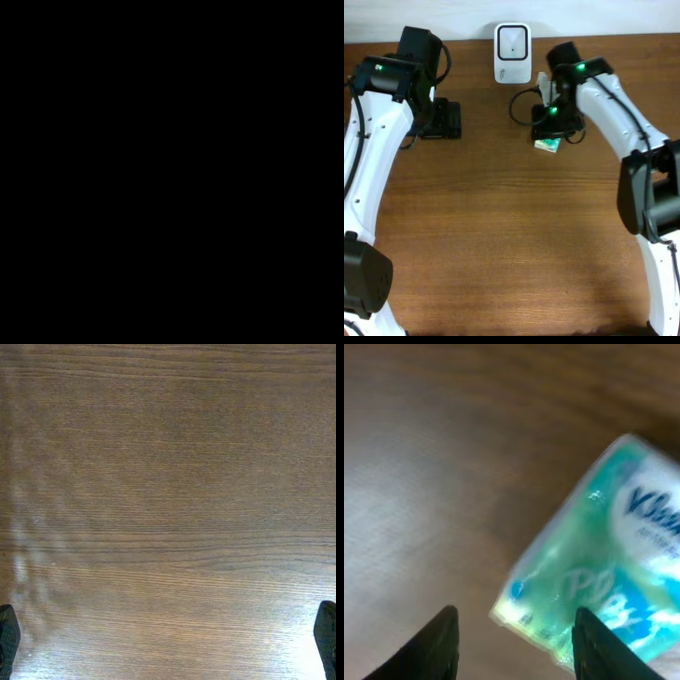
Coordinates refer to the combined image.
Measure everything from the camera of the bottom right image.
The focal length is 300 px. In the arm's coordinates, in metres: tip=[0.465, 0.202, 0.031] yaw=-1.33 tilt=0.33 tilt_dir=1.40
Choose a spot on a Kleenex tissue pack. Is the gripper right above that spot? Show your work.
Kleenex tissue pack: pixel (644, 563)
Going straight down, the gripper lands at: (531, 588)
Gap right in the picture ~ 0.038 m
Gap up in the picture ~ 0.015 m
Picture right, in the arm's axes = (cos(yaw), sin(yaw)) = (cos(-1.33), sin(-1.33)) = (0.238, -0.971)
Picture up, in the arm's axes = (-sin(yaw), cos(yaw)) = (0.971, 0.238)
Move = gap right * picture right + gap up * picture up = 0.038 * (0.238, -0.971) + 0.015 * (0.971, 0.238) = (0.024, -0.033) m
Goal = tip + move = (0.465, 0.202) + (0.024, -0.033) = (0.489, 0.169) m
Length of the move = sqrt(0.024**2 + (-0.033)**2) = 0.041 m
Lined up (within 0.02 m)? 0.041 >= 0.02, so no
